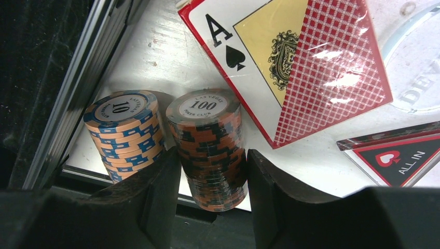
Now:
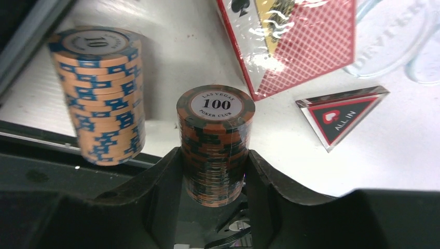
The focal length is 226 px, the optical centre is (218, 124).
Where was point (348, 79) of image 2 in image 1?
[404, 114]
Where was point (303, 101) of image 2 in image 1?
[347, 142]
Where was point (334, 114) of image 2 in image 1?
[392, 155]
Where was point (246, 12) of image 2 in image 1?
[244, 66]
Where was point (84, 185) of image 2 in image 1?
hidden
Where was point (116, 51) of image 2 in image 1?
[133, 115]
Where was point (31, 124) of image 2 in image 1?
[93, 169]
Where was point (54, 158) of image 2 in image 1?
hidden
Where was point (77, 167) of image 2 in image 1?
hidden
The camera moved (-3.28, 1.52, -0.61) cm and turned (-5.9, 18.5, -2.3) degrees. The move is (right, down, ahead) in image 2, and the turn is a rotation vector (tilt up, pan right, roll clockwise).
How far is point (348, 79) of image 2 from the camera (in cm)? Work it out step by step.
In image 1: (404, 114)
Lens distortion: small
Corrected for the turn = (404, 114) rotated by (5.9, -18.5, 2.3) degrees = (306, 99)
Disparity in x = 306 - 348 = -42 px
Pixels from centre = 306 - 218 = 88 px
Depth = (focal length * move right - pixels from centre * move ahead) / disparity = (226 * (-3.28) - 88 * (-0.61)) / (-42) = (-741.28 - (-53.68)) / (-42) = -687.6 / (-42) = 16.4 cm
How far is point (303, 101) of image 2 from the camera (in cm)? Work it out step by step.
In image 1: (347, 142)
Lens distortion: small
Corrected for the turn = (347, 142) rotated by (5.9, -18.5, 2.3) degrees = (262, 121)
Disparity in x = 262 - 303 = -41 px
Pixels from centre = 262 - 218 = 44 px
Depth = (focal length * move right - pixels from centre * move ahead) / disparity = (226 * (-3.28) - 44 * (-0.61)) / (-41) = (-741.28 - (-26.84)) / (-41) = -714.44 / (-41) = 17.4 cm
